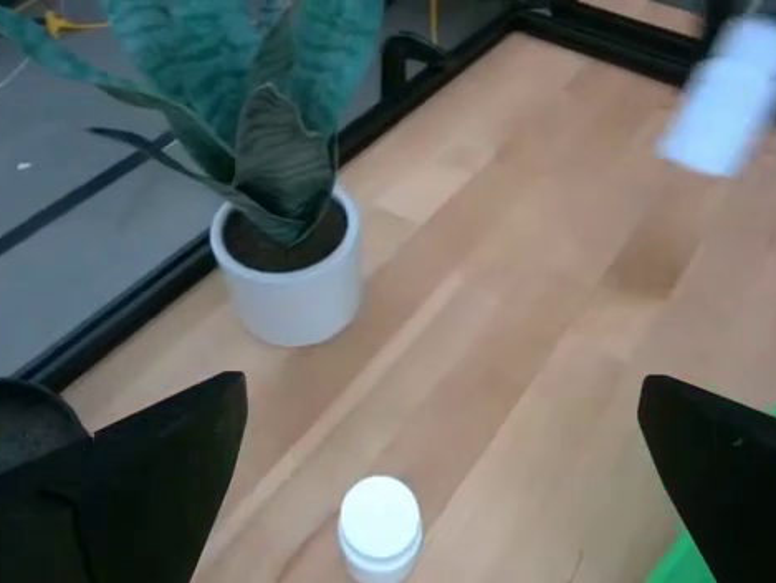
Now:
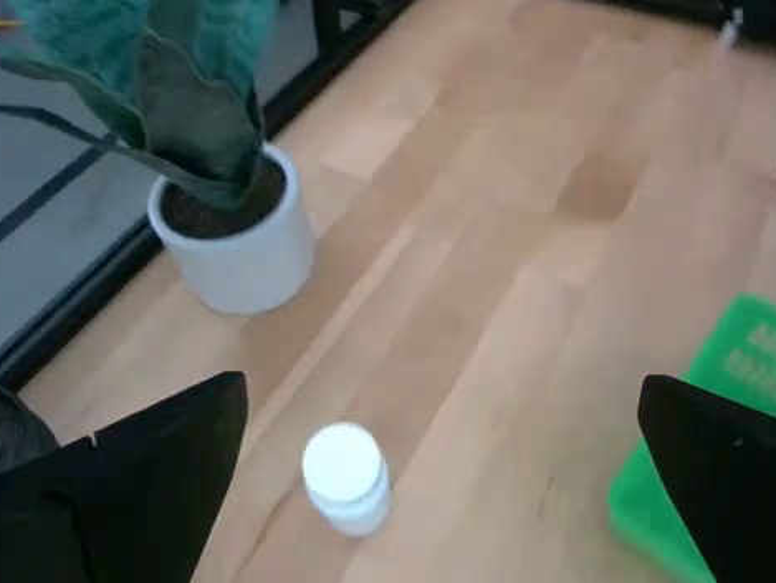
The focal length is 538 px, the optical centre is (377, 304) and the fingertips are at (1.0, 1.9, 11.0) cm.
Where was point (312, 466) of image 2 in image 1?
[350, 516]
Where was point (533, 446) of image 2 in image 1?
[564, 519]
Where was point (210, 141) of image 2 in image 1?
[289, 182]
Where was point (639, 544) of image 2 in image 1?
out of view
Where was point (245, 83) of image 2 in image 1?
[329, 130]
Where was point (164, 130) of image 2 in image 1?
[253, 169]
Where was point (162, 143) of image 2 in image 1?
[246, 180]
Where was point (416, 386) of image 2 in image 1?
[451, 442]
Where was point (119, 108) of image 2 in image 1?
[209, 140]
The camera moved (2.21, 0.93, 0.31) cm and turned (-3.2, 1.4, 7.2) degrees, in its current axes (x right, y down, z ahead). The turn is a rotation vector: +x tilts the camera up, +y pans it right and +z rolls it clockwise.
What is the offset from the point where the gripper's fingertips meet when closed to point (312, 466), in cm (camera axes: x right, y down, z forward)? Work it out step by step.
Same point in image 1: (350, 516)
Lens distortion: small
Without the rotation = (350, 516) rotated by (3.2, -1.4, -7.2) degrees = (362, 485)
Shift in x = 362 - 312 = 50 px
Pixels from centre = 362 - 377 = -15 px
Depth = (focal length * move right - pixels from centre * move ahead) / shift = (538 * 2.21 - (-15) * 0.31) / 50 = (1188.98 - (-4.65)) / 50 = 1193.63 / 50 = 23.9 cm
Right of the camera = (x - centre x) * depth / focal length = (312 - 377) * 23.9 / 538 = -2.9 cm
Down from the camera = (y - centre y) * depth / focal length = (466 - 304) * 23.9 / 538 = 7.2 cm
Offset = (right, down, depth) - fingertips = (-2.9, 7.2, 23.9) - (1.0, 1.9, 11.0) = (-3.9, 5.3, 12.9) cm
Would closing now pinch that exact spot? no
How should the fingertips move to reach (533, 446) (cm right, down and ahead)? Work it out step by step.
Same point in image 1: (564, 519)
Lens distortion: small
Without the rotation = (564, 519) rotated by (3.2, -1.4, -7.2) degrees = (569, 460)
Shift in x = 569 - 533 = 36 px
Pixels from centre = 569 - 377 = 192 px
Depth = (focal length * move right - pixels from centre * move ahead) / shift = (538 * 2.21 - 192 * 0.31) / 36 = (1188.98 - 59.52) / 36 = 1129.46 / 36 = 31.4 cm
Right of the camera = (x - centre x) * depth / focal length = (533 - 377) * 31.4 / 538 = 9.1 cm
Down from the camera = (y - centre y) * depth / focal length = (446 - 304) * 31.4 / 538 = 8.3 cm
Offset = (right, down, depth) - fingertips = (9.1, 8.3, 31.4) - (1.0, 1.9, 11.0) = (8.1, 6.4, 20.4) cm
Would closing now pinch that exact spot? no
